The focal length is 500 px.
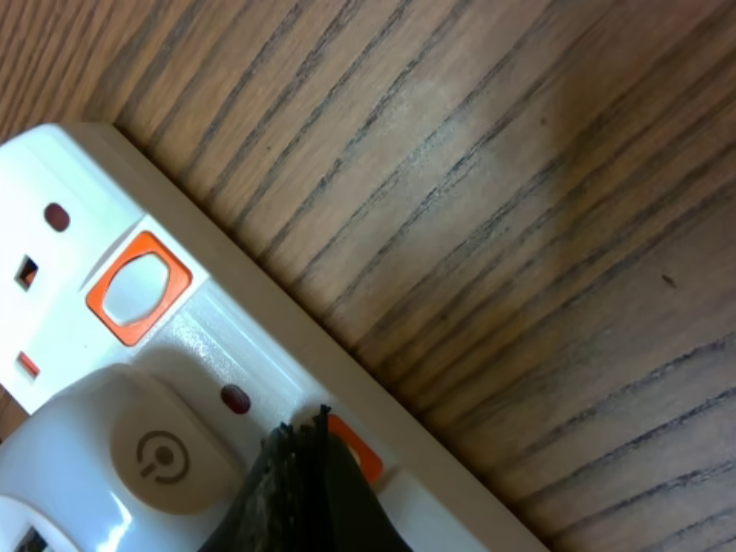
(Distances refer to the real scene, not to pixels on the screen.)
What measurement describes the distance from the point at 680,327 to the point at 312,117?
0.08 metres

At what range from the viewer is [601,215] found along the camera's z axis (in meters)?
0.10

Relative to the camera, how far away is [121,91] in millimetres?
114

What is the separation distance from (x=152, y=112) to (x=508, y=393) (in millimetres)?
103

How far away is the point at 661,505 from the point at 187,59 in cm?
13.8

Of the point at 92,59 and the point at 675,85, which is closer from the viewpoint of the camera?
the point at 675,85

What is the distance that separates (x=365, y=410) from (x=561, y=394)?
0.04m

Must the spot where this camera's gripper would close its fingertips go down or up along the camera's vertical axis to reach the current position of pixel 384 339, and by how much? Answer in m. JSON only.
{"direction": "up", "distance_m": 0.020}

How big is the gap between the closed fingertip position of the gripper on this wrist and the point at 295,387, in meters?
0.01

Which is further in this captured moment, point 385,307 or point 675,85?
point 385,307

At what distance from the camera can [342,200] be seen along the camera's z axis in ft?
0.35

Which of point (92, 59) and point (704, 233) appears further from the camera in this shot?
point (92, 59)

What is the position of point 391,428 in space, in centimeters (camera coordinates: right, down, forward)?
(0.5, 3.2, 10.5)

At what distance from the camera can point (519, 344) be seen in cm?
10.6

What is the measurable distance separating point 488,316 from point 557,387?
0.066 feet

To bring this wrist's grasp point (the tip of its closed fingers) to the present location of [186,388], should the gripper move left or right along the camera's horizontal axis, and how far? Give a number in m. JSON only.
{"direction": "left", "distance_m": 0.027}

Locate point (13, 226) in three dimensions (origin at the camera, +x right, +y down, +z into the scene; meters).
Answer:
(-0.077, -0.011, 0.101)

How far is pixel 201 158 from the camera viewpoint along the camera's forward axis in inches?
4.45

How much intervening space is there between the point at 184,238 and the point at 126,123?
3.8 cm

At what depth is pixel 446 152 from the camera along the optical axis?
0.10 metres

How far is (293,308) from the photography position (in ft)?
0.37

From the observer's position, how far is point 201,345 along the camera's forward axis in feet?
0.33

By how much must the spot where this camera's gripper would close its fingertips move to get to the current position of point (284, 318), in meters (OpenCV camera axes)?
(-0.008, -0.025, 0.012)

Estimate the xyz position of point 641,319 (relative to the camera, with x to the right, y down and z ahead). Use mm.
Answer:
(51, 8, 98)

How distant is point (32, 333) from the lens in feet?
0.35
